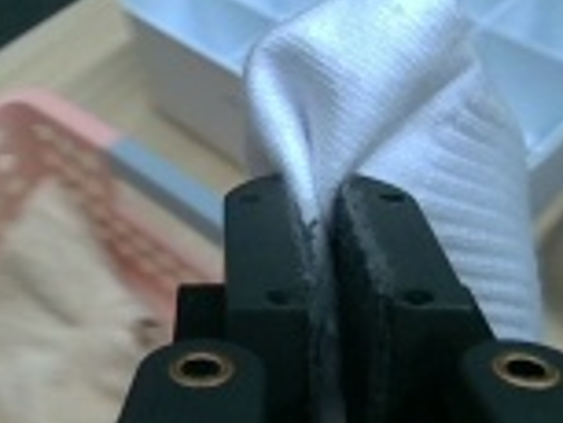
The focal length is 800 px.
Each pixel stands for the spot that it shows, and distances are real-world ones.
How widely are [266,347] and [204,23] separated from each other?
15.82 inches

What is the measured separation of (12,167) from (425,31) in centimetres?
28.4

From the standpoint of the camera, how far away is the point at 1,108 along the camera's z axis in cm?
35.1

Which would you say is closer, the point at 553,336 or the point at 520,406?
the point at 520,406

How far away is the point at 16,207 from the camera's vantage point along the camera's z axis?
38.4 centimetres

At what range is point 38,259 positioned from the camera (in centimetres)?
31.8

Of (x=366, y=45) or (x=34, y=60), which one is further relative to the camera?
(x=34, y=60)

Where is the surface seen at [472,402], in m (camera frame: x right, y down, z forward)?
(0.016, 0.016, 0.069)

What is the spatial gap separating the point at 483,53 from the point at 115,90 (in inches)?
8.40

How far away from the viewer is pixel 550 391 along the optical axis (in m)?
0.069

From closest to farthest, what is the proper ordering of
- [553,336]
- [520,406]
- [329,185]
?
[520,406], [329,185], [553,336]

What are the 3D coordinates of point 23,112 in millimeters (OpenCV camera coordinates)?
(-117, -45, 355)

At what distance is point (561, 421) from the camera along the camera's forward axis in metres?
0.065

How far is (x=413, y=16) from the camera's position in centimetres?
12.9

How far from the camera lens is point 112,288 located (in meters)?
0.325

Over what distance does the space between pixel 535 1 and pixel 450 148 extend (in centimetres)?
32.7

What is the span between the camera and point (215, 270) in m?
0.323

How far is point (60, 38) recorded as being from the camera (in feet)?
1.676

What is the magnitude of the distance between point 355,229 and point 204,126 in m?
0.343

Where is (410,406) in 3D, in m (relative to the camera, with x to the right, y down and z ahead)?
(0.013, 0.019, 0.081)

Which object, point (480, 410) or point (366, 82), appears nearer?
point (480, 410)

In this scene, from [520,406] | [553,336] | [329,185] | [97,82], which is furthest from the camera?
[97,82]

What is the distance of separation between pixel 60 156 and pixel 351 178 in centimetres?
27.0
